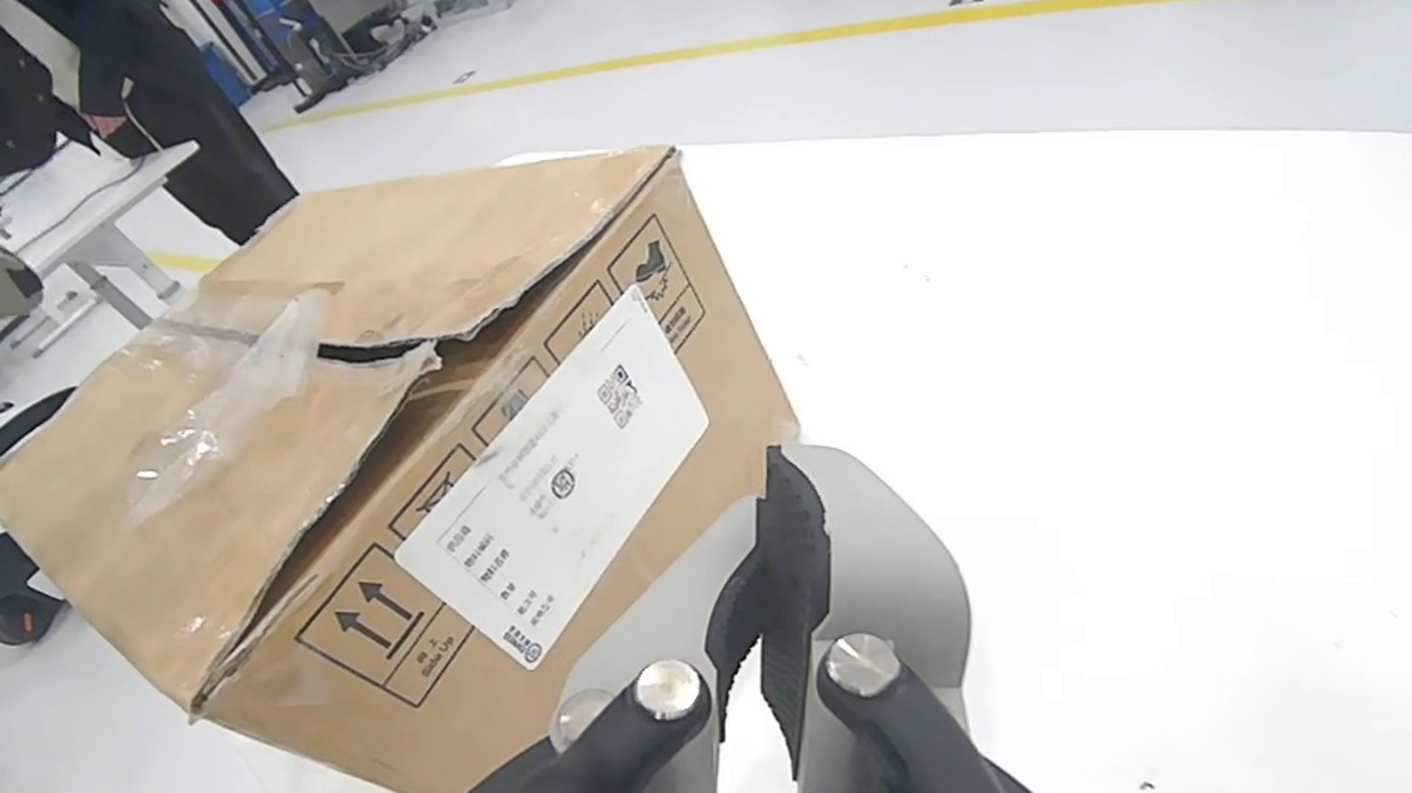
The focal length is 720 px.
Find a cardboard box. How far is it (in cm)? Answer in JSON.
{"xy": [270, 602], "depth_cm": 18.2}
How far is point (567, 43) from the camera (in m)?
3.12
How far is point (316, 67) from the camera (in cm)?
424.1
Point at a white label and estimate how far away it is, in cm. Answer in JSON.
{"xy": [527, 531], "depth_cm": 23.4}
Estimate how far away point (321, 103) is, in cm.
420.9
